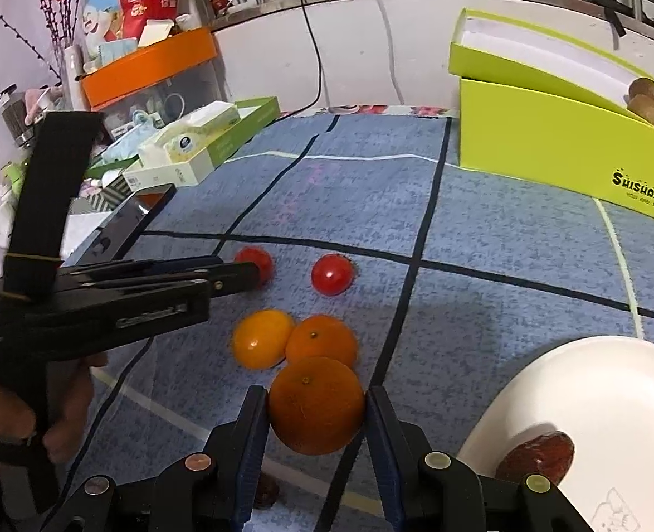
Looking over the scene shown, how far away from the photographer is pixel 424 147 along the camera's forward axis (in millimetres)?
359

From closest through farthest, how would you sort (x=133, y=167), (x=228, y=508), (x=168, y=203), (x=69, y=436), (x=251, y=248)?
(x=228, y=508) < (x=69, y=436) < (x=251, y=248) < (x=168, y=203) < (x=133, y=167)

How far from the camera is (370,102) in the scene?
1.983 ft

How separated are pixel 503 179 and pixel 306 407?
293 millimetres

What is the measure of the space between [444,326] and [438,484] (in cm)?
13.1

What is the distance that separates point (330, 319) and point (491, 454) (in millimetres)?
102

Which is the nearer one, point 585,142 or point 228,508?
point 228,508

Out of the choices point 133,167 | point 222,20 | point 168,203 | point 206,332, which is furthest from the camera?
point 222,20

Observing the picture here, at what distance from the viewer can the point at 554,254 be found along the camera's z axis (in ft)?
0.70

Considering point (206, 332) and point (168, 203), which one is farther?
point (168, 203)

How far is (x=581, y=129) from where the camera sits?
0.749 feet

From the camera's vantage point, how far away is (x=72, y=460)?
5.98 inches

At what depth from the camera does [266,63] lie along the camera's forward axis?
0.61 metres

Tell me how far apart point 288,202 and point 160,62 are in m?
0.44

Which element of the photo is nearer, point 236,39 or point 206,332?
point 206,332

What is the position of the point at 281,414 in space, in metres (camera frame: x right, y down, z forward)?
(-0.015, 0.048, 0.103)

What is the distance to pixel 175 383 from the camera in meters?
0.19

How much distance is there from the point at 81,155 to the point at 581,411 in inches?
9.98

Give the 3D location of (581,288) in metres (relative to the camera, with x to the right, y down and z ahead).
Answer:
(0.174, 0.009, 0.187)

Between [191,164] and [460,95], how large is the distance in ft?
1.01

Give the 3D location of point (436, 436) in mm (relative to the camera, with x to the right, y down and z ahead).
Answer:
(53, 79, 142)

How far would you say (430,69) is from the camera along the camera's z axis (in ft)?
1.70

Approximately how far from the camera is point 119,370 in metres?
0.20
